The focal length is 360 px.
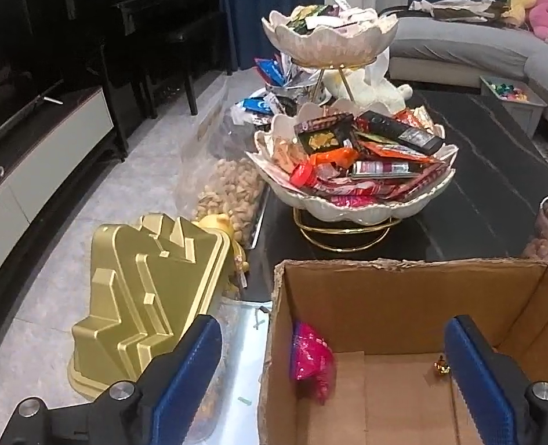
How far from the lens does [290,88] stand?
0.774 meters

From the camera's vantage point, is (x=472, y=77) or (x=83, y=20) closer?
(x=83, y=20)

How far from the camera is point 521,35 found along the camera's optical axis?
57.67 inches

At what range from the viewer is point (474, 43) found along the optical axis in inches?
54.53

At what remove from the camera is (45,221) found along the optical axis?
3.737ft

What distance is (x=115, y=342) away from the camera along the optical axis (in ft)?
0.800

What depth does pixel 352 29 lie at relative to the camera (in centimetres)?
38.7

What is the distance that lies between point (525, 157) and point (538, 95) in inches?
42.98

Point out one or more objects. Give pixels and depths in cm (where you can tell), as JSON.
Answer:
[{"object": "gold tree-shaped tin", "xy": [146, 296], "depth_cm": 27.5}, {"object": "two-tier shell bowl stand", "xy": [355, 186], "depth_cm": 42.1}, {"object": "open cardboard box", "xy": [395, 307], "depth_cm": 28.5}, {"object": "pink snack packet", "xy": [311, 363], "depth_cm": 28.8}, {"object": "small gold-wrapped candy", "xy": [442, 365]}]

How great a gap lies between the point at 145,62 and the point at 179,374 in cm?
196.6

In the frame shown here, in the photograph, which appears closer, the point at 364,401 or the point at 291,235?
the point at 364,401

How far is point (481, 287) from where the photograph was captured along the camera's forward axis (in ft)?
0.836

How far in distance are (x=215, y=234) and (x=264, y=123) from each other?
33.6 cm

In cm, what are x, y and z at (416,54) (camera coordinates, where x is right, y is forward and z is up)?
(67.1, 151.5, 84.0)

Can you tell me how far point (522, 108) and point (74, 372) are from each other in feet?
5.789

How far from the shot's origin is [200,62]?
2052mm

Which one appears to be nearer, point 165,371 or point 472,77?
point 165,371

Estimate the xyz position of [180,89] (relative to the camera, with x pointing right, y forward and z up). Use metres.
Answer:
(-0.662, 2.269, 0.897)
